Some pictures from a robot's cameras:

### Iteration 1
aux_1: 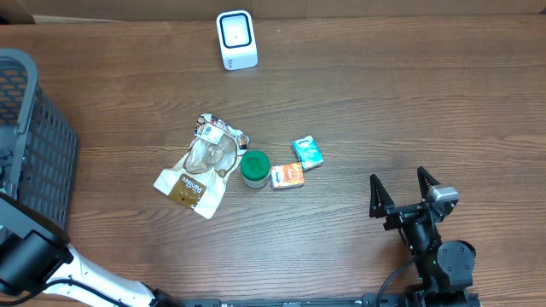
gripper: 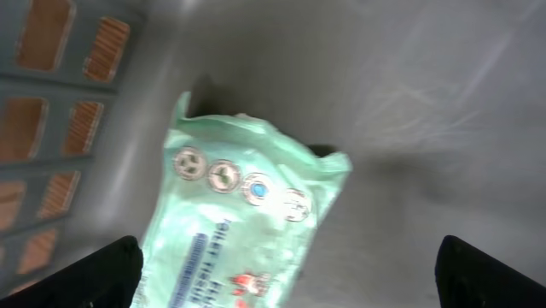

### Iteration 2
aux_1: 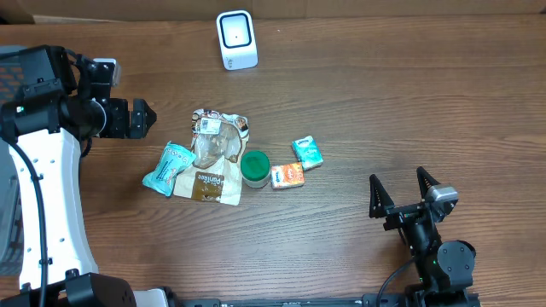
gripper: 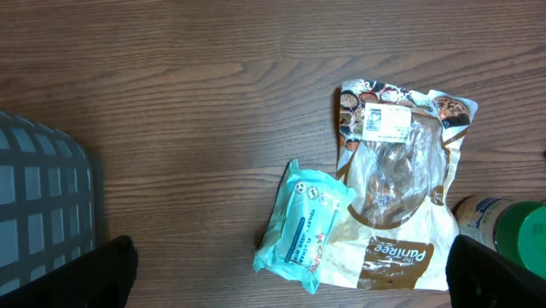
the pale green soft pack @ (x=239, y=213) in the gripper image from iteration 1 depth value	5 inches
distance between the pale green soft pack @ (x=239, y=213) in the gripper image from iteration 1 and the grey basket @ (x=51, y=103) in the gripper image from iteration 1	3 inches
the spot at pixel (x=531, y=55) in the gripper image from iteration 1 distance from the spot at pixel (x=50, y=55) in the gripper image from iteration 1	7 inches
